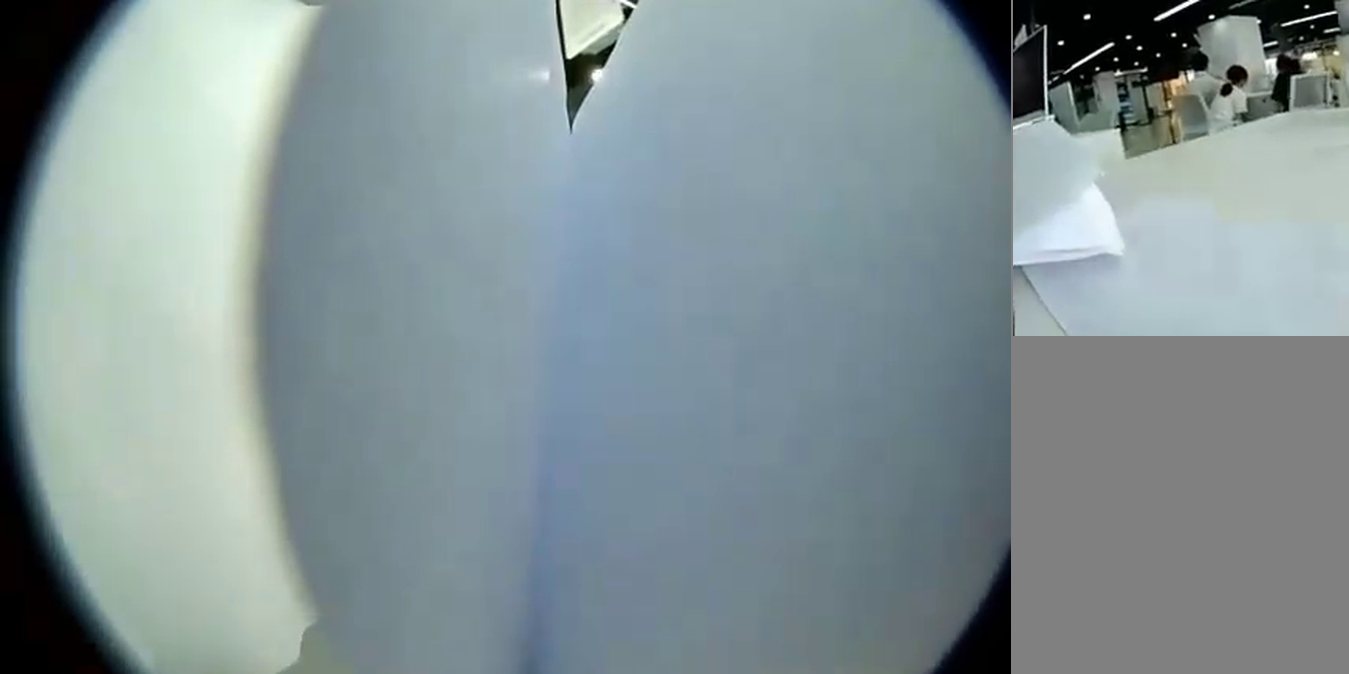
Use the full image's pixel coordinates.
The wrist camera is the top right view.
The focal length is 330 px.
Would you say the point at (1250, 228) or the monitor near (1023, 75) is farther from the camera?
monitor near (1023, 75)
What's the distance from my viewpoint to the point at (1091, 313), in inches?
7.5
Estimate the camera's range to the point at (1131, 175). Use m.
0.589
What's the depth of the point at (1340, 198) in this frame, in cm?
29.4
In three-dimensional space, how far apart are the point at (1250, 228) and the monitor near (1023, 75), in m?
0.806
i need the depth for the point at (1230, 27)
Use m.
5.122
